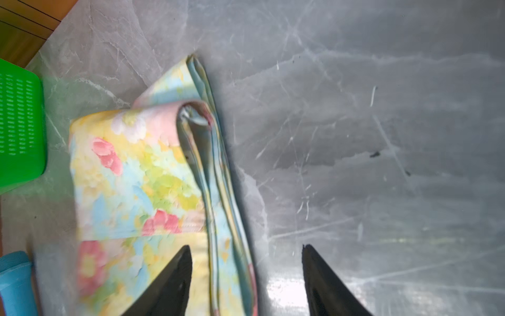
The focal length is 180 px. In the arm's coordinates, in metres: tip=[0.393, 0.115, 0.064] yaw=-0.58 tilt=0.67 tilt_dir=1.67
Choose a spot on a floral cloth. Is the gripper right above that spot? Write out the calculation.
Floral cloth: pixel (155, 198)
Spot straight below the gripper: (277, 224)
Offset right in the picture: about -0.113 m
Offset up in the picture: about 0.013 m
Picture right, in the arm's axes = (cos(yaw), sin(yaw)) = (cos(-0.58), sin(-0.58)) = (0.836, -0.548)
Picture up, in the arm's axes = (-sin(yaw), cos(yaw)) = (0.548, 0.836)
Move = offset right * picture right + offset up * picture up = -0.113 * (0.836, -0.548) + 0.013 * (0.548, 0.836) = (-0.087, 0.073) m
Target = tip + move = (0.393, 0.115) + (-0.087, 0.073) = (0.306, 0.188) m
Distance to move = sqrt((-0.087)^2 + 0.073^2) = 0.114 m
Lined up (within 0.02 m)? 0.114 >= 0.02, so no
